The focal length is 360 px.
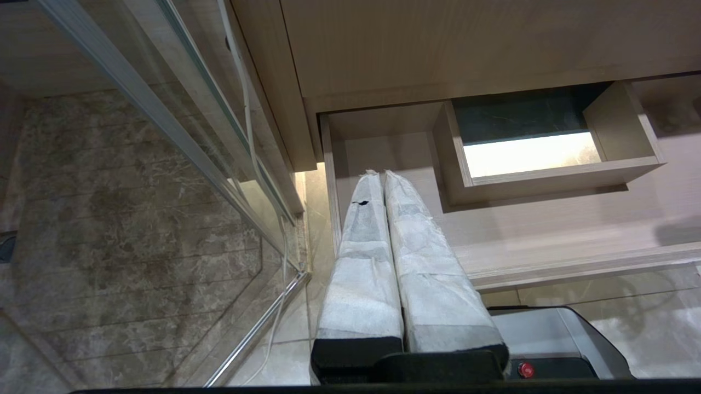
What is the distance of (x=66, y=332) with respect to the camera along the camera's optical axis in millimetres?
897

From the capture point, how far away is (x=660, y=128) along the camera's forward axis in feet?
2.785

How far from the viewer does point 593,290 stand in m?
0.972

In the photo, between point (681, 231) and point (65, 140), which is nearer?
point (681, 231)

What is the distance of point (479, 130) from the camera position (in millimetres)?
880

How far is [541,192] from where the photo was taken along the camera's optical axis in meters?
0.780

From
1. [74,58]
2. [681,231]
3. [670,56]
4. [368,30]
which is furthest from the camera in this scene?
[74,58]

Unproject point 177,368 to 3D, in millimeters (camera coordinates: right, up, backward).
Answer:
(-414, -402, -867)

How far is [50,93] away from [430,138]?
1218 mm

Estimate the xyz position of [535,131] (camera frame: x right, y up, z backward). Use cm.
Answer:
(47.9, 18.5, -88.0)

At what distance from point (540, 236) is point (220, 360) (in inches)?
31.76

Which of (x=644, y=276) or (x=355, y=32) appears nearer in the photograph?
(x=355, y=32)

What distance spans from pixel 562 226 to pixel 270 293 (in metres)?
0.719

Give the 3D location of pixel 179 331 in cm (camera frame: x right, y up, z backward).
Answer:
(-42.2, -32.3, -89.4)

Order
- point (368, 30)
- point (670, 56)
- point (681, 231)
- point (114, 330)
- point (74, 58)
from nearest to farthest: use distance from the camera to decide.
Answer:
point (368, 30)
point (670, 56)
point (681, 231)
point (114, 330)
point (74, 58)

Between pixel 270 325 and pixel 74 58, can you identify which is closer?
pixel 270 325

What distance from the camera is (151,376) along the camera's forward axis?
86.1 cm

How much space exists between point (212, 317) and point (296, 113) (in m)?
0.582

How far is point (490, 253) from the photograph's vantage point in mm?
750

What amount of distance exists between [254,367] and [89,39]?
2.794 feet

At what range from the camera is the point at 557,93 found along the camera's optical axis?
2.974 feet

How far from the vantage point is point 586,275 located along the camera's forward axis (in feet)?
1.766

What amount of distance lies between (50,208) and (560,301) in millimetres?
1465
